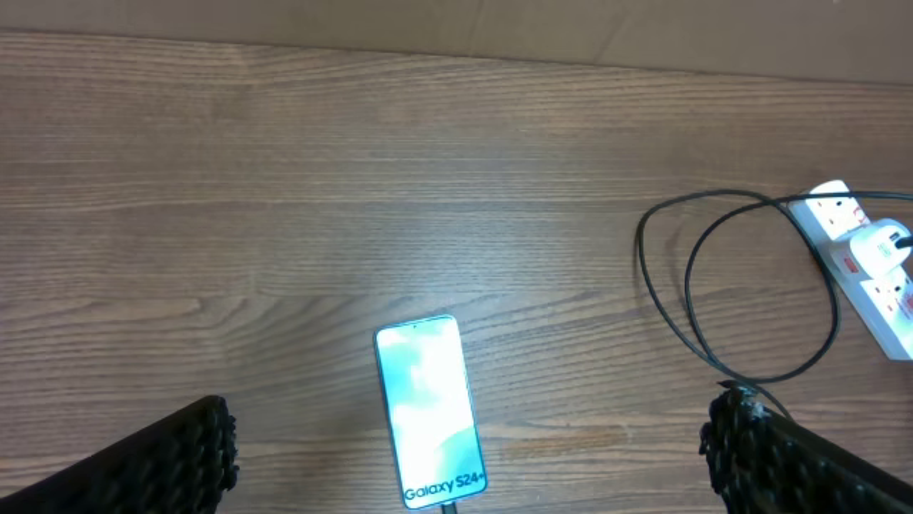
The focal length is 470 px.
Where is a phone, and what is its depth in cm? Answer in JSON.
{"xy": [420, 347], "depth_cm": 42.2}
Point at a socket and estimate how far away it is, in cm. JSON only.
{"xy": [829, 216], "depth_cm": 50.4}
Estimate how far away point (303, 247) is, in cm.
43.1
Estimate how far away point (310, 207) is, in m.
0.440
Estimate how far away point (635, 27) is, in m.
0.471
